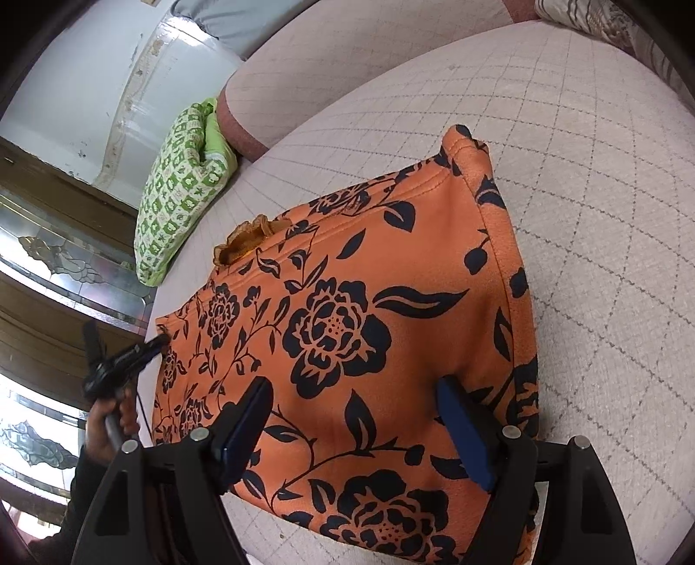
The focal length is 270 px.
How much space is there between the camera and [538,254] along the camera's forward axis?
11.7cm

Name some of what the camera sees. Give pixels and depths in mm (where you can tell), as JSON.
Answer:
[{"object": "green patterned cushion", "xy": [177, 196], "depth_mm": 513}, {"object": "backrest", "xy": [329, 61]}, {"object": "orange floral garment", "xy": [361, 330], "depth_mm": 138}, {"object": "quilted pale-pink sofa seat", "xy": [587, 244]}]

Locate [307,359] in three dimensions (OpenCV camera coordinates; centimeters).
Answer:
(-2.6, 3.3, 15.2)

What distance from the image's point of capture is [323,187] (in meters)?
0.292

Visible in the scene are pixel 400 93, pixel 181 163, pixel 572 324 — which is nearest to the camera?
pixel 572 324

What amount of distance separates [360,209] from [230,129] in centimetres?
57.1

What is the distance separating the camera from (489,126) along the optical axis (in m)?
0.167

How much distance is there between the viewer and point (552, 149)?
12.3 centimetres

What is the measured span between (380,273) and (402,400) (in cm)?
6.9

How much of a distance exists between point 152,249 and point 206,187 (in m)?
0.272

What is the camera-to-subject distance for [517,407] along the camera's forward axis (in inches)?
3.48

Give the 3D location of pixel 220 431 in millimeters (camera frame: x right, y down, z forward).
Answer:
(-43, 42, 72)

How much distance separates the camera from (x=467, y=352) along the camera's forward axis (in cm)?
10.7

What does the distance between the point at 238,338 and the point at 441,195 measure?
19.2cm

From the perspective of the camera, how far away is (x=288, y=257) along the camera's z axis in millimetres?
213

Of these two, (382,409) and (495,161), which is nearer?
(382,409)

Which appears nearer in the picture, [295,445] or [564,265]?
[564,265]

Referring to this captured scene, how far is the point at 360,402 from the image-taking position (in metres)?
0.122
